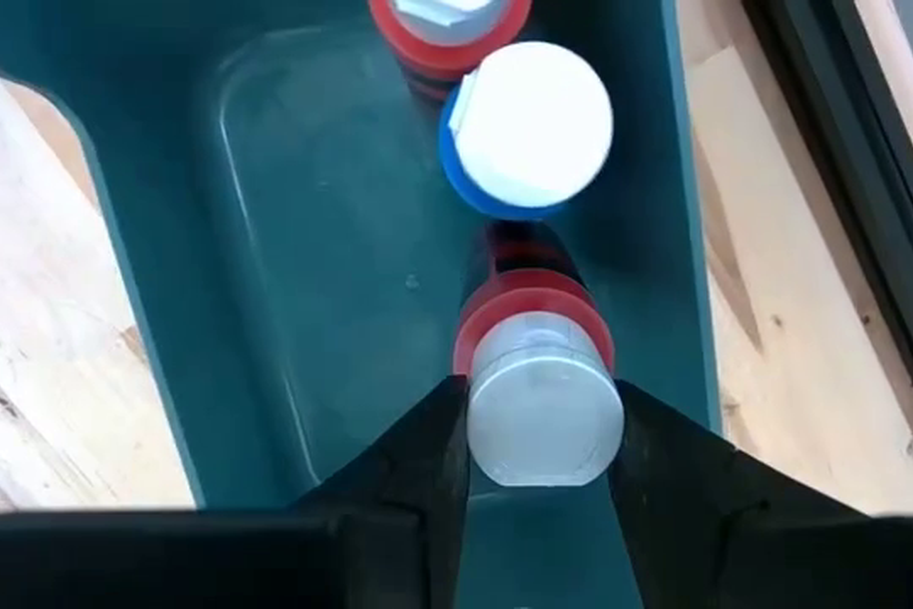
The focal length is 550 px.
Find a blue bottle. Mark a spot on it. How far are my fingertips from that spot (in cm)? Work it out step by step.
Where the fingertips would meet: at (540, 401), depth: about 10.9 cm
Blue bottle: at (524, 119), depth: about 9.3 cm
Forward = object depth - fingertip depth = 9.3 - 10.9 = -1.6 cm
Right of the fingertips: about -0.4 cm
Down from the fingertips: about -5.0 cm
Distance = sqrt(forward^2 + right^2 + down^2) = sqrt((-1.6)^2 + (-0.4)^2 + (-5.0)^2) = 5.3 cm
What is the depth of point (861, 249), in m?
0.200
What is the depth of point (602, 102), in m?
0.093
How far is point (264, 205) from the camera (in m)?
0.190
